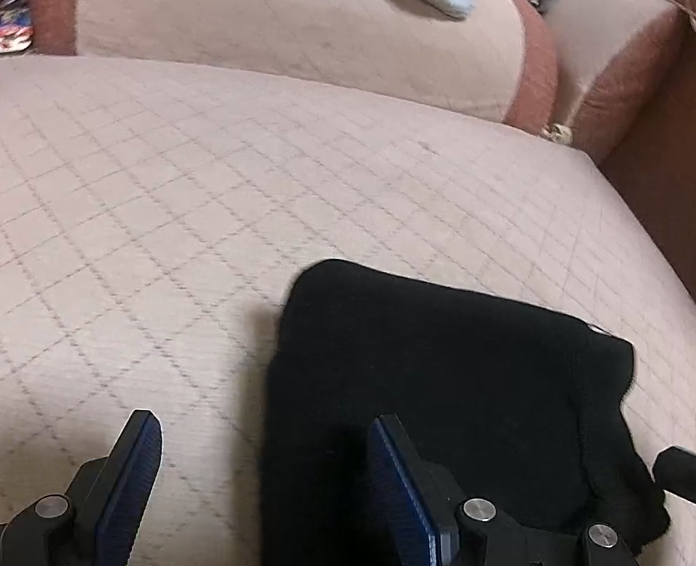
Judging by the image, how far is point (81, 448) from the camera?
0.148m

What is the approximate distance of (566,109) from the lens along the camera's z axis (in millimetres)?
656

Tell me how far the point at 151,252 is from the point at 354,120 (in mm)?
286

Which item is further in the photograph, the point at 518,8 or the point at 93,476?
the point at 518,8

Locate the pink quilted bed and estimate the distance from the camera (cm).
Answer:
(50, 247), 21.6 cm

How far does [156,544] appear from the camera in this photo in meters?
0.133

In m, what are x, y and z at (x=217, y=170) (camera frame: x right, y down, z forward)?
(-0.094, -0.085, 0.313)

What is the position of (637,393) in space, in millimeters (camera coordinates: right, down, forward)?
(231, 78, 288)

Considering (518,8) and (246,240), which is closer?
(246,240)

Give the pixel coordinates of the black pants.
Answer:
[442,422]

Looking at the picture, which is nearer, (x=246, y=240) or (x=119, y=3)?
(x=246, y=240)

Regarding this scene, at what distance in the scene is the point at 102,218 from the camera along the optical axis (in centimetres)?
24.5

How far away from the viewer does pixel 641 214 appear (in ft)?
2.020

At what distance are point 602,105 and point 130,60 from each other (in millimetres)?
722

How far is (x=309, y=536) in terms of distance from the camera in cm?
12.0

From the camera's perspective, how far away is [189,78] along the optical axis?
1.435 feet

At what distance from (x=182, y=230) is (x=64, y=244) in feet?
0.239

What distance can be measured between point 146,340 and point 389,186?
238 mm

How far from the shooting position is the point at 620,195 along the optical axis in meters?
0.666
